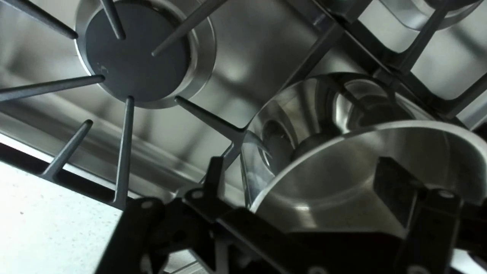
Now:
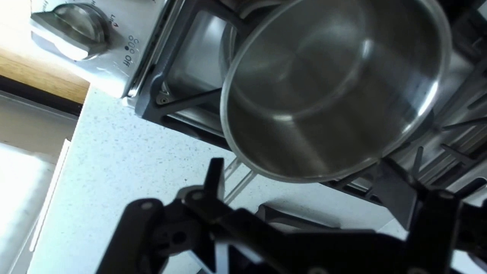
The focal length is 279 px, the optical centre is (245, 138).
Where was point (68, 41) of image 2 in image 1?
out of view
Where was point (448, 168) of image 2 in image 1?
hidden
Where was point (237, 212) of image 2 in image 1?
on the gripper
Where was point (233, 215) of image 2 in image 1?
on the gripper
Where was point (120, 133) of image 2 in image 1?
out of view
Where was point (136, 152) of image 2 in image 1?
out of view
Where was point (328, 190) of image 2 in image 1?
hidden
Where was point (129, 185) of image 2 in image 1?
out of view
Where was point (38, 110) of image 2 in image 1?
out of view
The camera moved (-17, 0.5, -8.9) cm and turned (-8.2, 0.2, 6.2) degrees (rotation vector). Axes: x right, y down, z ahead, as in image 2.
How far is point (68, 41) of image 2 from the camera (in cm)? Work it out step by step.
In image 1: out of view, so can't triangulate
Estimated depth: about 24.4 cm
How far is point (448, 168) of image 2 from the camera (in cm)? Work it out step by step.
In image 1: hidden, so can't triangulate
Estimated depth: about 47.5 cm
